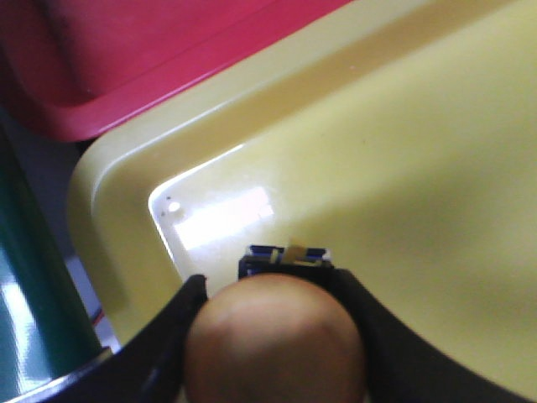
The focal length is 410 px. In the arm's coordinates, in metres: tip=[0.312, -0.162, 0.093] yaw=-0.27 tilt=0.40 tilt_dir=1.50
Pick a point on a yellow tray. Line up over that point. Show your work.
Yellow tray: pixel (373, 138)
Spot straight below the gripper: (276, 305)
Gap right in the picture ≈ 0.041 m
Gap up in the picture ≈ 0.058 m
Picture right, in the arm's axes = (cos(yaw), sin(yaw)) = (cos(-0.27), sin(-0.27)) = (0.964, -0.267)
Picture up, in the arm's axes = (-sin(yaw), cos(yaw)) = (0.267, 0.964)
Move = gap right × picture right + gap up × picture up = 0.041 × (0.964, -0.267) + 0.058 × (0.267, 0.964) = (0.055, 0.045) m
Goal = tip + move = (0.312, -0.162) + (0.055, 0.045) = (0.367, -0.117) m
Distance to move = √(0.055² + 0.045²) = 0.071 m
Lined up before the move (within 0.02 m)? 0.071 ≥ 0.02, so no
